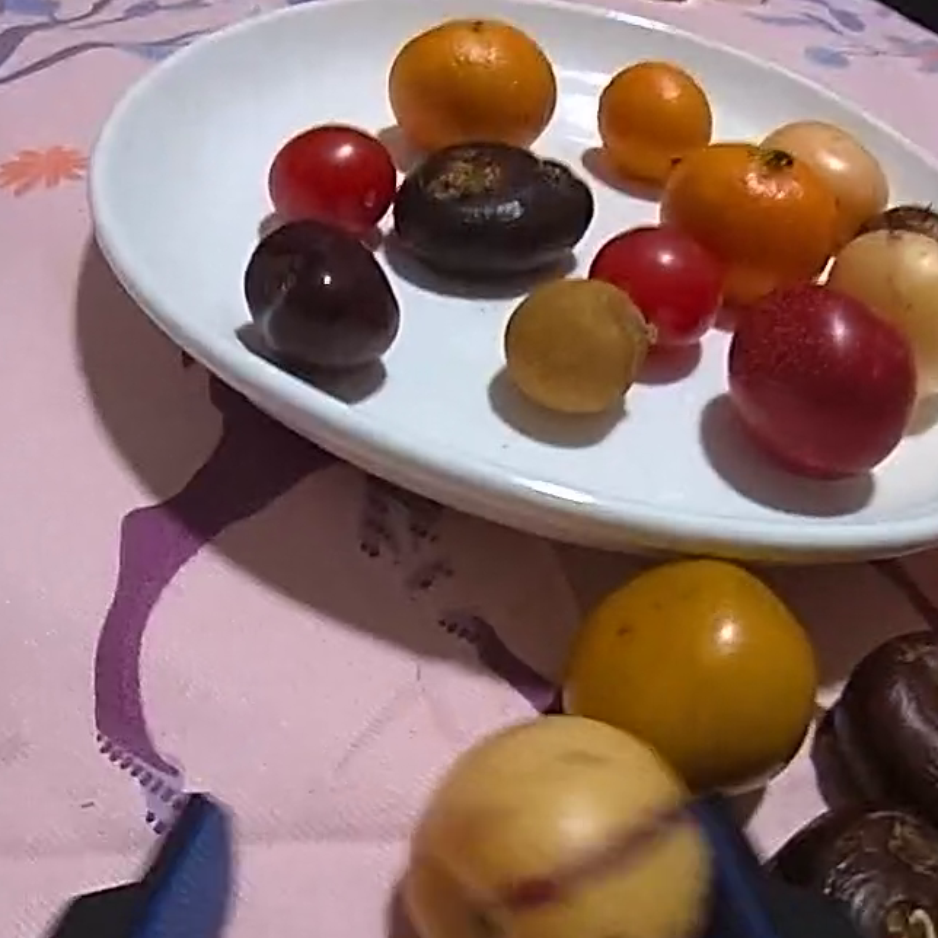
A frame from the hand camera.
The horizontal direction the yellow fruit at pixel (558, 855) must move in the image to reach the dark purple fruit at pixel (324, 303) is left.
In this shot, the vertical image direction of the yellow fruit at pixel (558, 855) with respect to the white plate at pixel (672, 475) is down.
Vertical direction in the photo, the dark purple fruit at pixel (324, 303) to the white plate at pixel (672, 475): down.
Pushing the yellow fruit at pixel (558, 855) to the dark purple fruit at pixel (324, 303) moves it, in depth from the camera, farther
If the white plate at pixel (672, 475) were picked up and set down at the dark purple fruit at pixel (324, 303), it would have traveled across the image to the left.
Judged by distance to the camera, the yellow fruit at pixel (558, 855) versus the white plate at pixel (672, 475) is closer.
